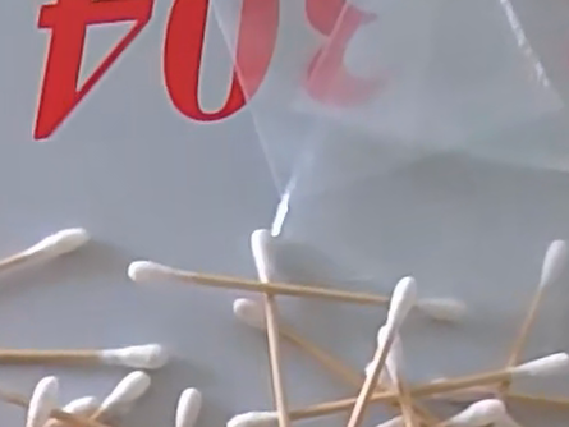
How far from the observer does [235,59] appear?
0.224 m

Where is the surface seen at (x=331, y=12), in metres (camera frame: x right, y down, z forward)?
(0.011, -0.047, 0.228)

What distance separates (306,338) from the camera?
0.199 m

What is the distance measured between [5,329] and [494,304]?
0.106m

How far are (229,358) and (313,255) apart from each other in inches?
1.16

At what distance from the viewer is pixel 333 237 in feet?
0.684

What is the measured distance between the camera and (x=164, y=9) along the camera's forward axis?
0.231 meters

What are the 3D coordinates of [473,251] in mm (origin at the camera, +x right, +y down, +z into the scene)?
(41, 8, 205)

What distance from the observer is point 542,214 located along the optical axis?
20.6 centimetres

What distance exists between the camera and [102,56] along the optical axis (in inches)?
8.95

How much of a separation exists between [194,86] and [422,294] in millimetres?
72

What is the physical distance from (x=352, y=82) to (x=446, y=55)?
22 millimetres

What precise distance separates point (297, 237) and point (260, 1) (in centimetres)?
6.0

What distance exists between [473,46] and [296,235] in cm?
6.0

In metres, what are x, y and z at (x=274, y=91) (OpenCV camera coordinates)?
(-0.002, -0.028, 0.220)

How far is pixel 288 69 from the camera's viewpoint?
222 mm

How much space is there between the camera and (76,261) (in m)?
0.209

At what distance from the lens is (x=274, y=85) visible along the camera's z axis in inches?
8.69
